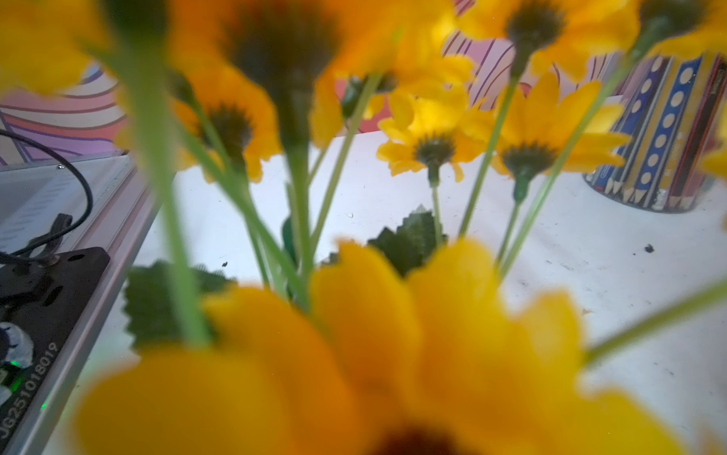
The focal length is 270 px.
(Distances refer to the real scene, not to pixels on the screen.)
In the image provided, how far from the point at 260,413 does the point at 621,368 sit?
0.176 meters

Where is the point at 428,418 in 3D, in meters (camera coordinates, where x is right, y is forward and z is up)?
(0.015, 0.062, -0.041)

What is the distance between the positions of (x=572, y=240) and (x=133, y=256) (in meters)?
0.345

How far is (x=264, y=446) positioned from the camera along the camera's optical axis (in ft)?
0.233

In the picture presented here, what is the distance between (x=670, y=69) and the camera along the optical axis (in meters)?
0.209

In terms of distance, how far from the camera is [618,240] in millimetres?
211

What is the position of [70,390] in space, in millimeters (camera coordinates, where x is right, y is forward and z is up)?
(-156, 137, -81)

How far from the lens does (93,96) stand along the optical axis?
31.4 cm

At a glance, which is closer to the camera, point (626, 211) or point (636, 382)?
point (636, 382)

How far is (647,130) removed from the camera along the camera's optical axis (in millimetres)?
227

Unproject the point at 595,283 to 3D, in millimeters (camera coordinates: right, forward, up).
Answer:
(152, 182, -34)

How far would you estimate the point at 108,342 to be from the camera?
157 millimetres

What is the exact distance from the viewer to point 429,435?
0.269 feet

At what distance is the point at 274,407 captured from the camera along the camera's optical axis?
7.7cm

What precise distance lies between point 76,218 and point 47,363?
15.7 cm

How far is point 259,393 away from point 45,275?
22.7 cm

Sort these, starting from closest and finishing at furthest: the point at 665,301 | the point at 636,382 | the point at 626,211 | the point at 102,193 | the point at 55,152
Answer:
the point at 636,382, the point at 665,301, the point at 626,211, the point at 102,193, the point at 55,152

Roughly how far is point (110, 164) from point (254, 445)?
1.296ft

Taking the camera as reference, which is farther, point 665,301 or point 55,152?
point 55,152

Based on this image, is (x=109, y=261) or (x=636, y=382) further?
(x=109, y=261)

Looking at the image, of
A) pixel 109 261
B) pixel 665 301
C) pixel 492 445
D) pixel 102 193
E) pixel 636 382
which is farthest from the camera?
pixel 102 193

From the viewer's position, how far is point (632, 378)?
138mm

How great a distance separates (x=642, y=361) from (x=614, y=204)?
0.152 metres
